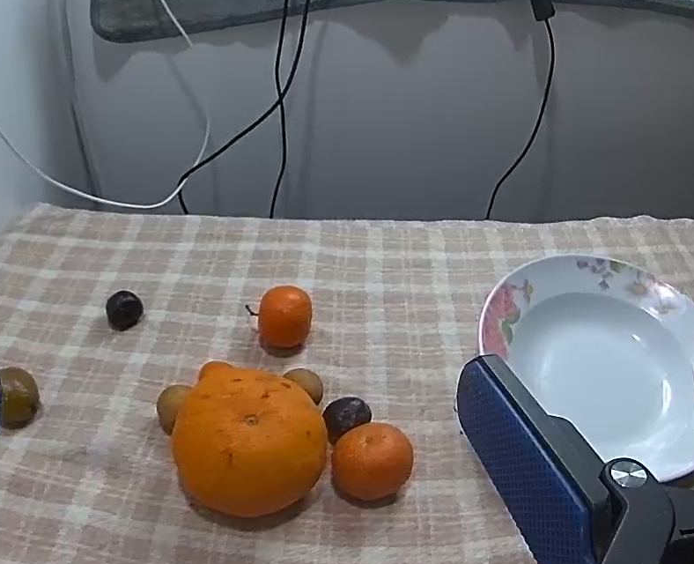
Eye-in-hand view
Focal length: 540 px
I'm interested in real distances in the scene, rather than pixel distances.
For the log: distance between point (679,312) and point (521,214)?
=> Approximately 323 millimetres.
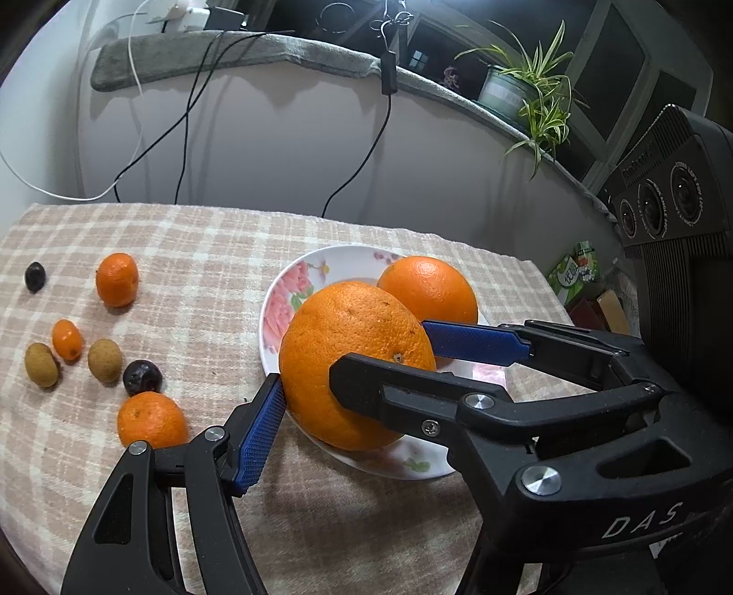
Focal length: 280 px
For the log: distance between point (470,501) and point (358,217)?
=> Approximately 458 millimetres.
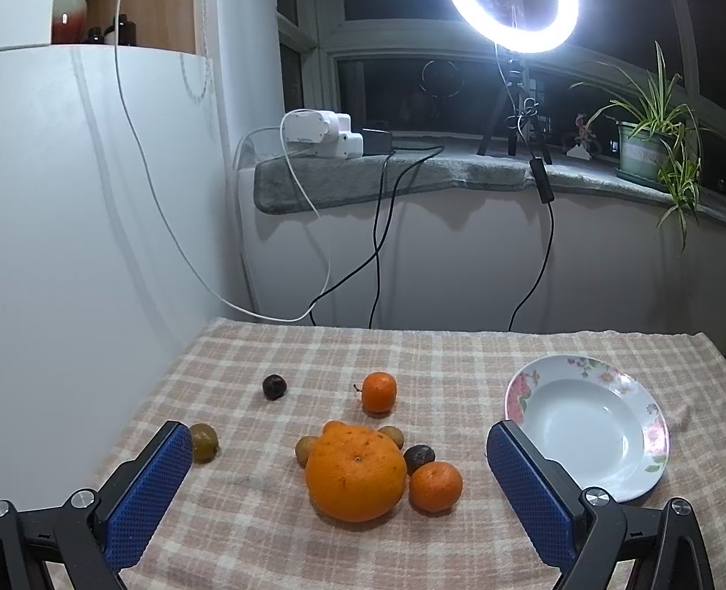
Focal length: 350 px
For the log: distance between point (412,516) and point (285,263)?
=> Approximately 463 millimetres.
